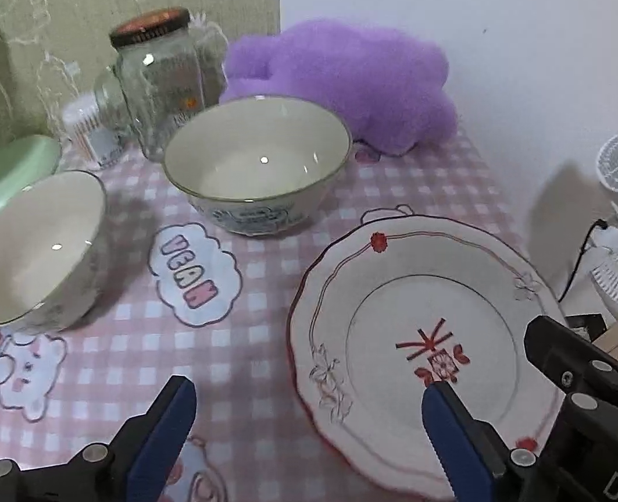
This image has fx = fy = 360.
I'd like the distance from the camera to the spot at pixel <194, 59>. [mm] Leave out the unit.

270

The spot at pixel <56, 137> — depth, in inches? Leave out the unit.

15.0

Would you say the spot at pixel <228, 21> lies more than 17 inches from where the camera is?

No

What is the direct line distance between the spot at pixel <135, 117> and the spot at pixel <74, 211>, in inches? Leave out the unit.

4.7

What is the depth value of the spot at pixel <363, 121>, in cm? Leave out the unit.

30.6

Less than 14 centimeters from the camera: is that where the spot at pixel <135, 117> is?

No

